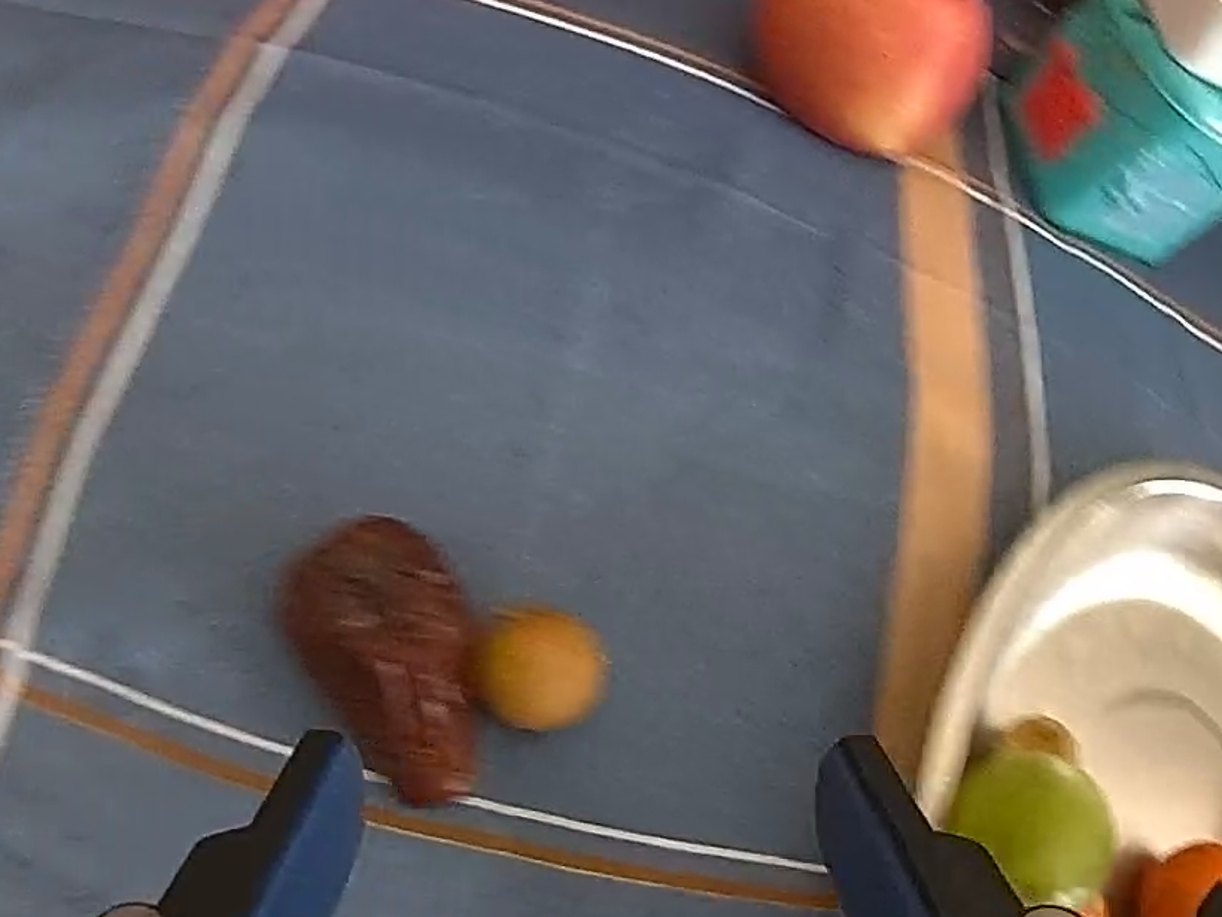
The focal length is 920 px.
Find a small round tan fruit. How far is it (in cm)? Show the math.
Pixel: (544, 668)
Opposite edges: (472, 660), (606, 679)
Apparent size = √((606 − 472)² + (679 − 660)²) = 135 px
Actual size ≈ 2.7 cm
Depth = focal length × actual size / apparent size = 920 × 2.7 / 135 = 18.4 cm
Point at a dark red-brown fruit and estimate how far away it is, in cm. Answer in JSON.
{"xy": [386, 649], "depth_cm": 16.1}
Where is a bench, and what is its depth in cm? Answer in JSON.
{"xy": [415, 290], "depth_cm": 21.1}
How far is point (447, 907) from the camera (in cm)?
16.9
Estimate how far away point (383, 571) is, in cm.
16.3
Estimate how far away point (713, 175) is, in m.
0.247
